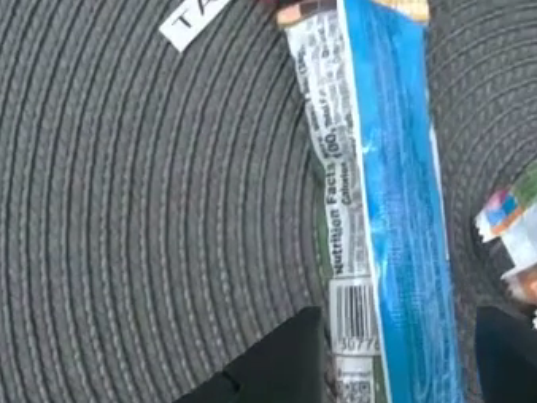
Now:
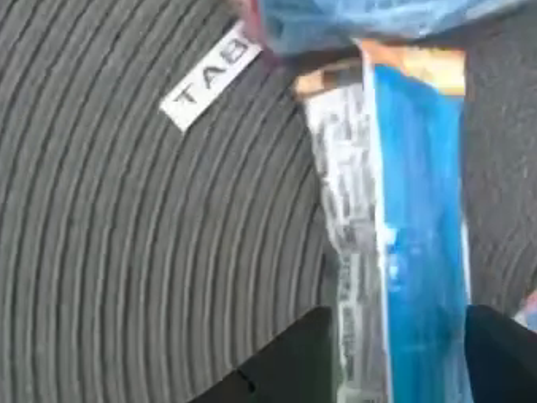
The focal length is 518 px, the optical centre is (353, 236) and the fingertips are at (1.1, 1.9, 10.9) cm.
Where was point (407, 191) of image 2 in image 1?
[380, 101]
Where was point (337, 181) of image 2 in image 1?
[318, 96]
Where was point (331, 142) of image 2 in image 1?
[310, 62]
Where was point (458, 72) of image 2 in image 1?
[422, 0]
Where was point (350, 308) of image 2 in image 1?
[336, 210]
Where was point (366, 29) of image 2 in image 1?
out of view
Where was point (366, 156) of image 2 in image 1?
[341, 71]
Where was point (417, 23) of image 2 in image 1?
out of view
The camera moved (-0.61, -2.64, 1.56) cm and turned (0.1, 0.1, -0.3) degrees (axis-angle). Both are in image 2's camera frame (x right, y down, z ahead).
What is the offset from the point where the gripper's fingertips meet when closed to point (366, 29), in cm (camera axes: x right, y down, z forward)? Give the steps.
Same point in image 1: out of view, so can't triangulate
Depth ≈ 12.0 cm
Right of the camera = (x − centre x) × depth ÷ focal length = (366 − 353) × 12.0 ÷ 518 = 0.3 cm
Down from the camera = (y − centre y) × depth ÷ focal length = (29 − 236) × 12.0 ÷ 518 = -4.8 cm
Offset = (right, down, depth) − fingertips = (0.3, -4.8, 12.0) − (1.1, 1.9, 10.9) = (-0.8, -6.7, 1.1) cm
Between the fingers? no
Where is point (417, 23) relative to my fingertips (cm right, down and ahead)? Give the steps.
Same point in image 1: out of view, so can't triangulate
Depth ≈ 12.1 cm
Right of the camera = (x − centre x) × depth ÷ focal length = (417 − 353) × 12.1 ÷ 518 = 1.5 cm
Down from the camera = (y − centre y) × depth ÷ focal length = (23 − 236) × 12.1 ÷ 518 = -5.0 cm
Offset = (right, down, depth) − fingertips = (1.5, -5.0, 12.1) − (1.1, 1.9, 10.9) = (0.4, -6.9, 1.2) cm
Between the fingers? no
